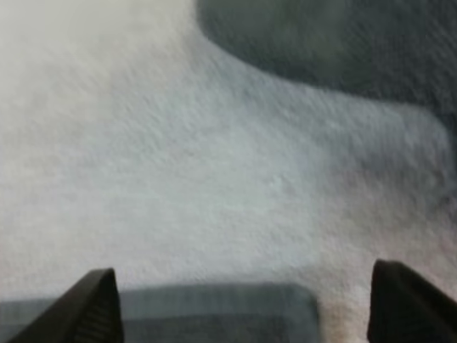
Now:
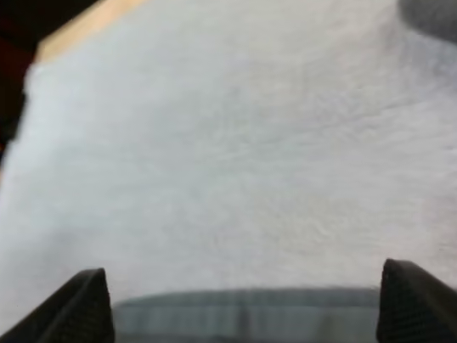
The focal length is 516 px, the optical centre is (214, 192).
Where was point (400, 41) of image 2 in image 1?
[208, 56]
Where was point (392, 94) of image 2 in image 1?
[206, 117]
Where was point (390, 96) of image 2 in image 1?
[204, 119]
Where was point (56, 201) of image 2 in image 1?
out of view
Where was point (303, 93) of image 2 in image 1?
[113, 111]
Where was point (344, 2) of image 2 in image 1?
[144, 5]
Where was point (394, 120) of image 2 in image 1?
[211, 147]
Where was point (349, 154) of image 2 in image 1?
[170, 184]
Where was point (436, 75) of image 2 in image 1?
[247, 98]
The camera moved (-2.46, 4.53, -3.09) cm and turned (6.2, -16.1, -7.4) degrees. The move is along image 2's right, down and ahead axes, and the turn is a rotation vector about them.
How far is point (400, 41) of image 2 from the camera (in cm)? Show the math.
Match in image 1: (208, 56)
Lens distortion: small
With the camera's turn undone = (208, 56) rotated by (-6.2, 16.1, 7.4) degrees = (369, 120)
Parallax in y = 120 - 41 = 79 px
Pixels from centre = 120 - 192 = -72 px
Depth = (focal length * move down - pixels from centre * move ahead) / parallax = (516 * 4.53 - (-72) * (-3.09)) / 79 = (2337.48 - 222.48) / 79 = 2115 / 79 = 26.8 cm
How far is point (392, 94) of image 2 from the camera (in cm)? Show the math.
Match in image 1: (206, 117)
Lens distortion: small
With the camera's turn undone = (206, 117) rotated by (-6.2, 16.1, 7.4) degrees = (360, 181)
Parallax in y = 181 - 94 = 87 px
Pixels from centre = 181 - 192 = -11 px
Depth = (focal length * move down - pixels from centre * move ahead) / parallax = (516 * 4.53 - (-11) * (-3.09)) / 87 = (2337.48 - 33.99) / 87 = 2303.49 / 87 = 26.5 cm
